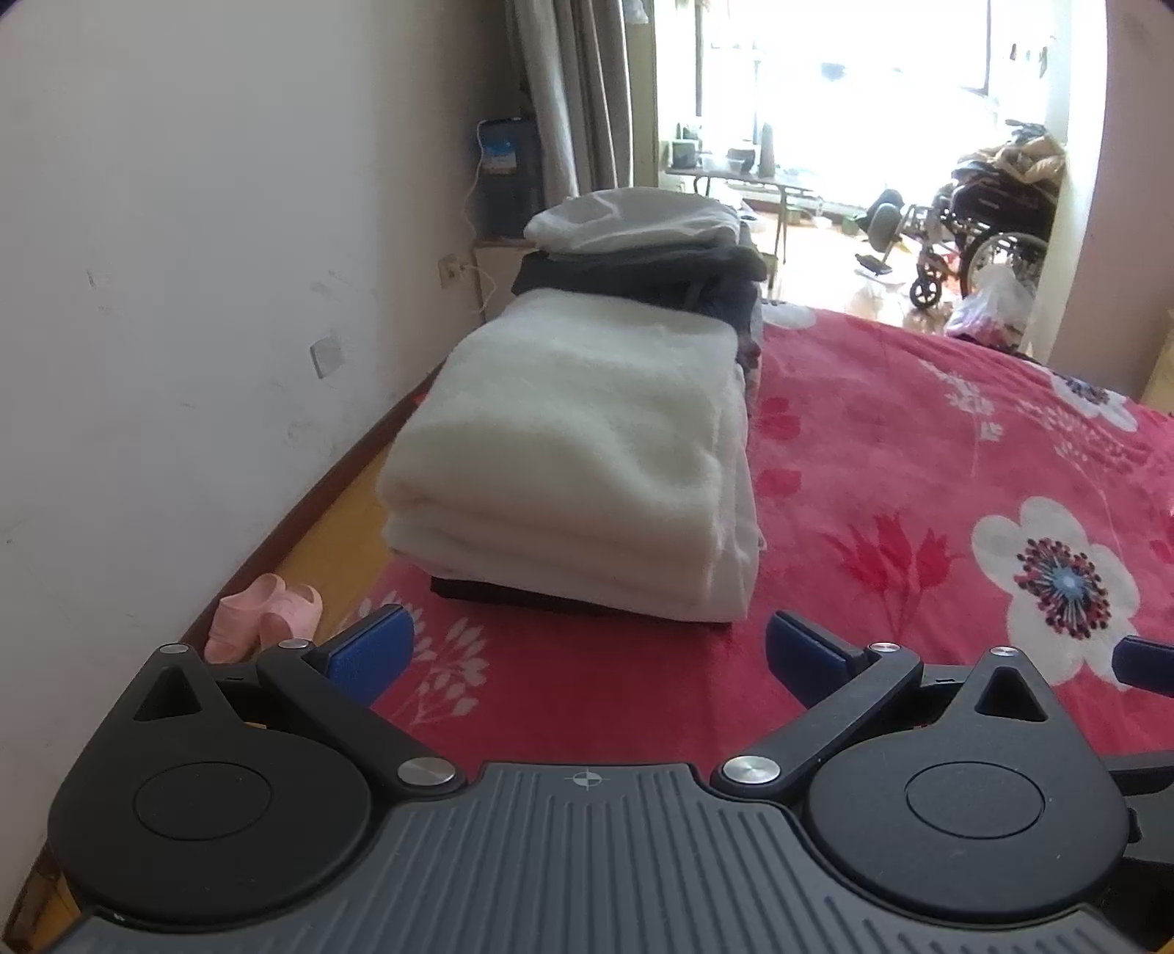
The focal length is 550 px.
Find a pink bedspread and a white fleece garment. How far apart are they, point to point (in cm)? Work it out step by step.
Pink bedspread: pixel (952, 498), depth: about 48.1 cm
White fleece garment: pixel (577, 442), depth: about 30.8 cm
Gap in the image plane: about 38.4 cm
Depth gap = 48.1 - 30.8 = 17.3 cm
Straight-line distance = sqrt(gap in the image plane^2 + depth gap^2) = sqrt(38.4^2 + 17.3^2) = 42.1 cm
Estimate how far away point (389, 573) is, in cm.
45.7
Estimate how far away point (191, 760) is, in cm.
5.2
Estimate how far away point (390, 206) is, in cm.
116.4
